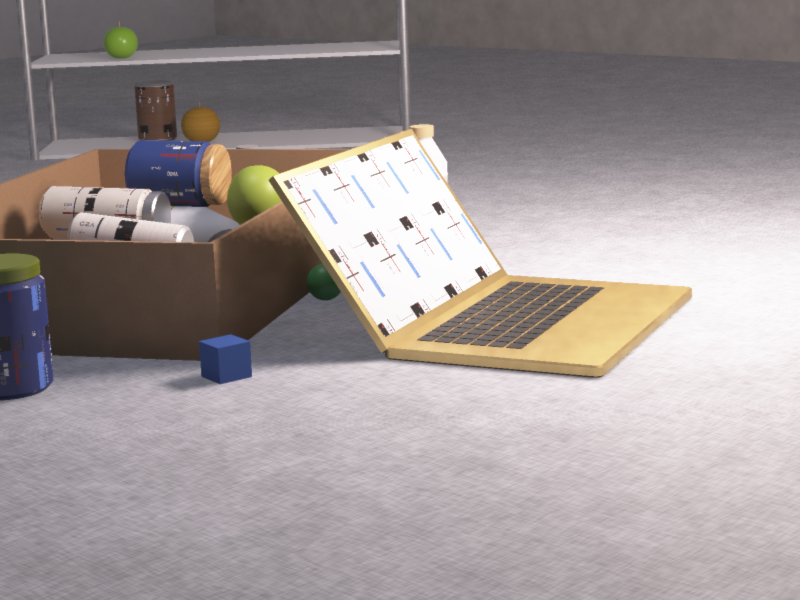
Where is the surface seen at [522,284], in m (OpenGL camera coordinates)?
(0.138, 0.018, -1.867)

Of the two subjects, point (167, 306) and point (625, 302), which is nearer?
point (167, 306)

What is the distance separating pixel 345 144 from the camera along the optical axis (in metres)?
3.026

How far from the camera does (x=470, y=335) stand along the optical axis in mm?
1656

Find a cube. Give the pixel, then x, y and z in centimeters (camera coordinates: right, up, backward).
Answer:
(225,359), at (-16.5, -5.6, -156.5)

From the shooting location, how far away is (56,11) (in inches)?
204.74

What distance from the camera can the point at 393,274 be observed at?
1.712 metres

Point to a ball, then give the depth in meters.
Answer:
(322, 284), 1.854 meters

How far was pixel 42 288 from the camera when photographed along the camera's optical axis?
154.8 centimetres

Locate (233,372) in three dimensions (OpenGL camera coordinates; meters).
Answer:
(-0.159, -0.069, -1.573)

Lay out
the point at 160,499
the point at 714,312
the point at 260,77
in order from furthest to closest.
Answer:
the point at 260,77 > the point at 714,312 > the point at 160,499

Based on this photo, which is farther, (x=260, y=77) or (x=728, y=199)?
(x=260, y=77)

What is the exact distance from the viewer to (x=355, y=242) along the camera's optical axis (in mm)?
1687

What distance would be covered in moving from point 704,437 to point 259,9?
14.224 ft

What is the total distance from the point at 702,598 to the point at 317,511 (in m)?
0.311

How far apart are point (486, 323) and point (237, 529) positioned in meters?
0.557

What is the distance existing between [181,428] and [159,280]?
0.244m

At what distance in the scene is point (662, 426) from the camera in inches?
54.97

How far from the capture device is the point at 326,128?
3.281 metres
